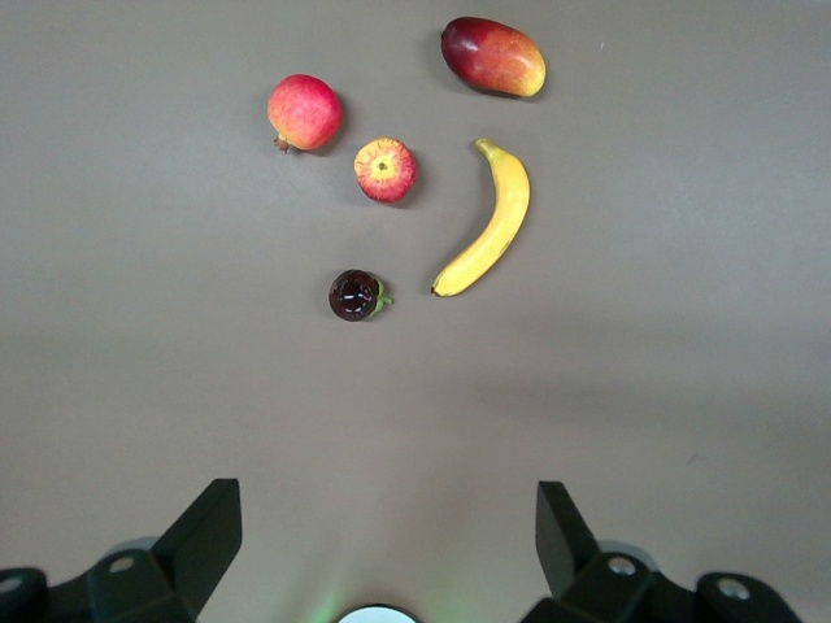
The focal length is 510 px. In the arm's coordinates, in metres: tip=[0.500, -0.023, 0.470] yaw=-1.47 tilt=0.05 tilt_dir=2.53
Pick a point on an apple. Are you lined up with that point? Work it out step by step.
Apple: at (387, 171)
Where the gripper would land: (425, 318)
Offset right in the image ≈ -0.036 m
Offset up in the image ≈ 0.170 m
Image right, in the arm's axes = (cos(yaw), sin(yaw)) = (cos(-1.47), sin(-1.47)) = (0.101, -0.995)
Image up, in the arm's axes = (-sin(yaw), cos(yaw)) = (0.995, 0.101)
Move = offset right × image right + offset up × image up = -0.036 × (0.101, -0.995) + 0.170 × (0.995, 0.101) = (0.166, 0.053) m
Target = tip + move = (0.500, -0.023) + (0.166, 0.053) = (0.666, 0.030) m
Distance to move = √(0.166² + 0.053²) = 0.174 m
Lined up (within 0.02 m)? 0.174 ≥ 0.02, so no
